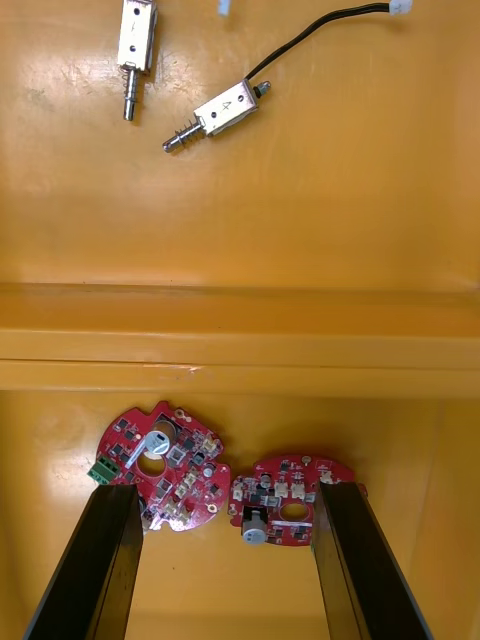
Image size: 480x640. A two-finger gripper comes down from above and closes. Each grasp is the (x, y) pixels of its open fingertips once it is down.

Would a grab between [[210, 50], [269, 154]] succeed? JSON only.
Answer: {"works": true}

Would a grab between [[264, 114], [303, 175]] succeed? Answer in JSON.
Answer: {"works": false, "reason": "misses"}

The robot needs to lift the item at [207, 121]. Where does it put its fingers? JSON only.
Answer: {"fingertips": [[198, 86], [234, 151]]}

